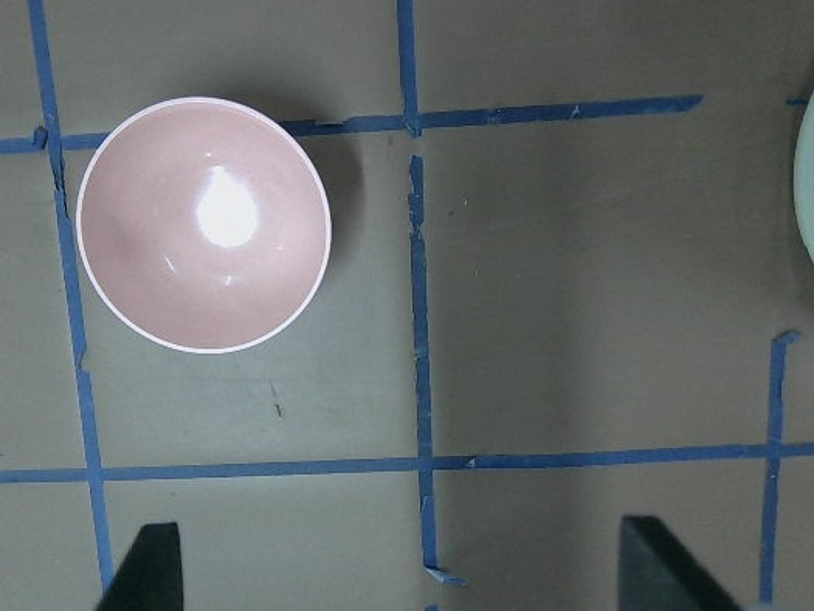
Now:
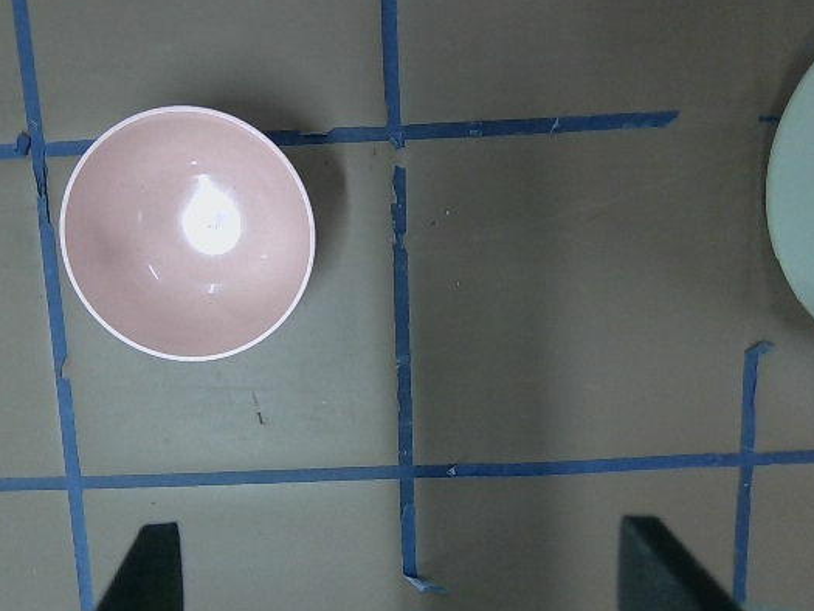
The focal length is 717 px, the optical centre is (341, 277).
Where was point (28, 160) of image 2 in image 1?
[45, 154]
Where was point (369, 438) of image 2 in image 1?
[388, 429]
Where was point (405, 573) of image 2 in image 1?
[425, 564]
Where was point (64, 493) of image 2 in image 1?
[85, 485]
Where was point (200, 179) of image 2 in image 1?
[215, 170]
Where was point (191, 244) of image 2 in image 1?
[207, 236]
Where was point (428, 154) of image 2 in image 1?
[445, 142]
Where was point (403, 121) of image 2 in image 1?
[420, 109]
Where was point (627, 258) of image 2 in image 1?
[649, 246]
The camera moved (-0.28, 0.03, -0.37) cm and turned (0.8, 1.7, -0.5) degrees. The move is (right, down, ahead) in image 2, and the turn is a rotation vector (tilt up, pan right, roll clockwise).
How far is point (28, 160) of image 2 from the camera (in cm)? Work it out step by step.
In image 1: (45, 154)
Lens distortion: small
With the camera's turn undone = (45, 154) rotated by (-0.8, -1.7, 0.5) degrees = (22, 160)
Disparity in x = 22 − 28 = -6 px, too small to triangulate
Depth ≈ 48.2 cm
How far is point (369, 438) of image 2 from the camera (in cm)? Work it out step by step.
In image 1: (388, 429)
Lens distortion: small
With the camera's turn undone = (388, 429) rotated by (-0.8, -1.7, 0.5) degrees = (365, 440)
Disparity in x = 365 − 369 = -4 px, too small to triangulate
Depth ≈ 51.0 cm
